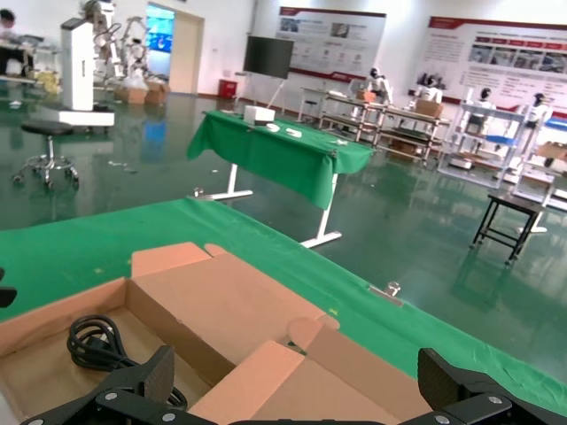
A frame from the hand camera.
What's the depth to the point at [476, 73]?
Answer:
15.6 feet.
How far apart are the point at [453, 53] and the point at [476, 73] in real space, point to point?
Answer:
1.5 feet.
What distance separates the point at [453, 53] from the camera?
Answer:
16.1 feet.
